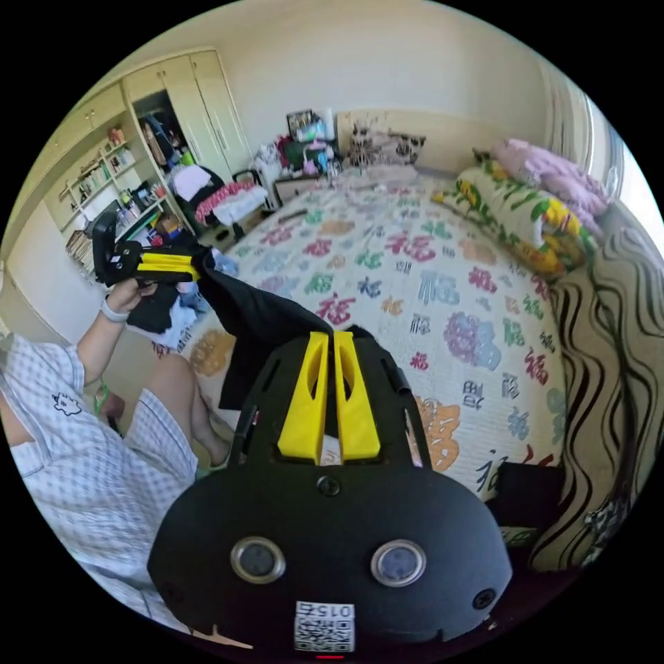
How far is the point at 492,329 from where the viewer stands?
49.8cm

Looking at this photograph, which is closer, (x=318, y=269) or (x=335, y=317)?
(x=335, y=317)

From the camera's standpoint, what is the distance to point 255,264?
851 mm

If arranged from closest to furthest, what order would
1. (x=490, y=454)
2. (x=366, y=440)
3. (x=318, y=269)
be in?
(x=366, y=440)
(x=490, y=454)
(x=318, y=269)

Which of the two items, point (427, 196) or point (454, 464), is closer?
point (454, 464)

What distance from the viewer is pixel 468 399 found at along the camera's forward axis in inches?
16.31

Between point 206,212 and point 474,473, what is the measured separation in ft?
7.254

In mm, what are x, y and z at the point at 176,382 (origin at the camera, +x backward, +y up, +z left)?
(-501, -144, 513)

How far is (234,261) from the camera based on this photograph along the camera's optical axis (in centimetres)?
82.9

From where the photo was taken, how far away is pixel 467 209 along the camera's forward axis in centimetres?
81.3

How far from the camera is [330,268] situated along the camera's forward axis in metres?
0.734

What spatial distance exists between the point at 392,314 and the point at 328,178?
60.32 inches

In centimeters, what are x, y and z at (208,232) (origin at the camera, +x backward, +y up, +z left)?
(-214.3, 147.4, 173.9)

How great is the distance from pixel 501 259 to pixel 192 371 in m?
1.378

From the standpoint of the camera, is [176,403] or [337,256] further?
[337,256]

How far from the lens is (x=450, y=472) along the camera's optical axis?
33.1 centimetres

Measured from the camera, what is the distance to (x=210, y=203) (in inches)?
51.52

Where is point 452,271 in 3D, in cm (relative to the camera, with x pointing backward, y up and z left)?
(-64.0, 25.6, -45.7)

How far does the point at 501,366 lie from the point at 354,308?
1.610ft

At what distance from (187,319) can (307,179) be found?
1.690 m

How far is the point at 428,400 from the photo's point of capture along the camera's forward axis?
17.02 inches

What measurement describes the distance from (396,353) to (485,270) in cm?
56.8

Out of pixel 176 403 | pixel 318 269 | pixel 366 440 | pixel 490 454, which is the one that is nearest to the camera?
pixel 366 440
